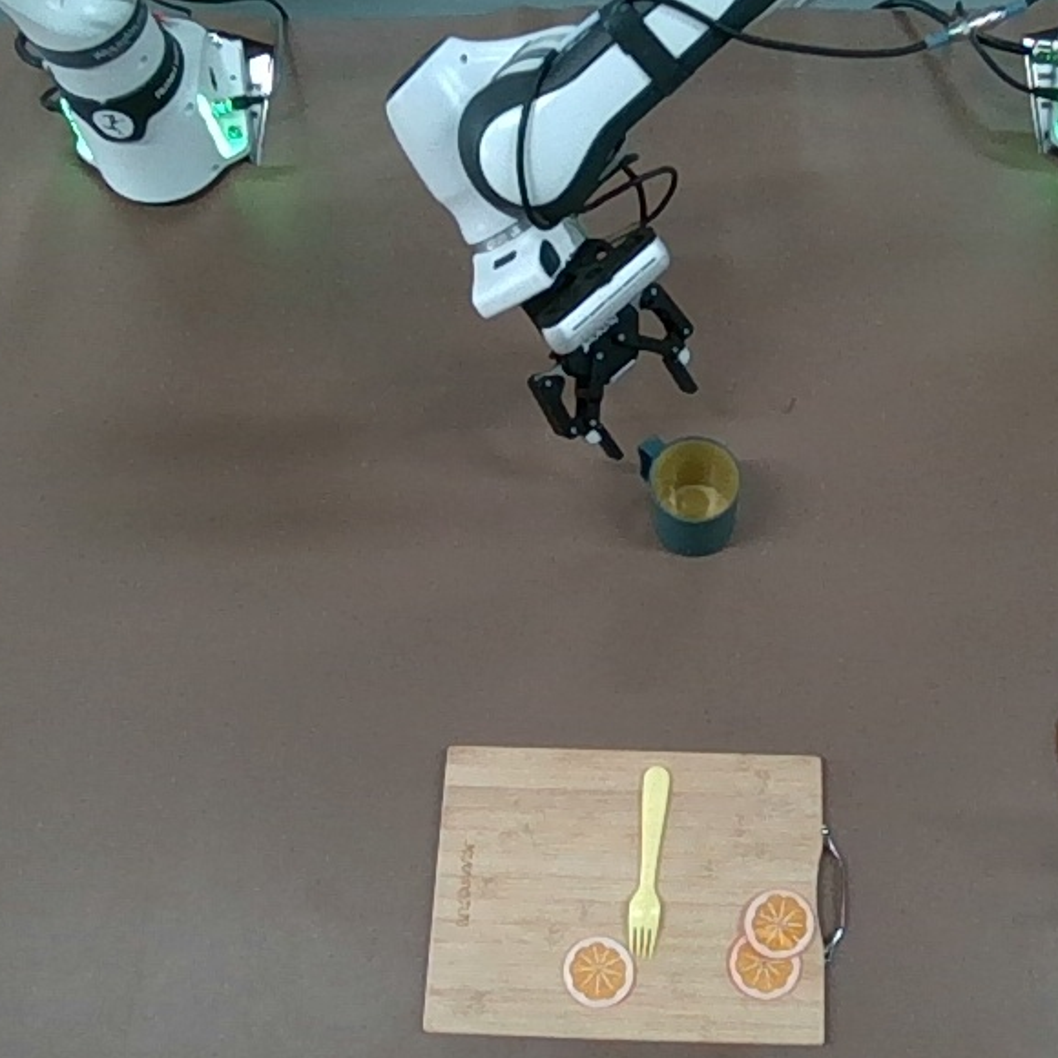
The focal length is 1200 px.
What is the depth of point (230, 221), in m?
1.28
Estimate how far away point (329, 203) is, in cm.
128.9
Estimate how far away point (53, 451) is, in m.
1.19
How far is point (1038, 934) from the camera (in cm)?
101.2
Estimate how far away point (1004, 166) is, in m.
1.30
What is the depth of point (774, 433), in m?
1.18
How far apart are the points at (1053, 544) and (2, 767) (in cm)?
98.5
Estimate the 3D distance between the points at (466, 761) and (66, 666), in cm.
39.0
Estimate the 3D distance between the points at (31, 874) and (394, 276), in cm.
66.6
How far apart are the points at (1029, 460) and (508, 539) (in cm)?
51.1
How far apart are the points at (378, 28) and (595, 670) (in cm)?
80.0
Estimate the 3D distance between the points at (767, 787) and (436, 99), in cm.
61.5
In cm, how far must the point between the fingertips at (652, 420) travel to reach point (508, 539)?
19.0
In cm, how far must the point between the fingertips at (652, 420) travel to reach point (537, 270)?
21.3
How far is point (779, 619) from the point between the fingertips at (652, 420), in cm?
22.0
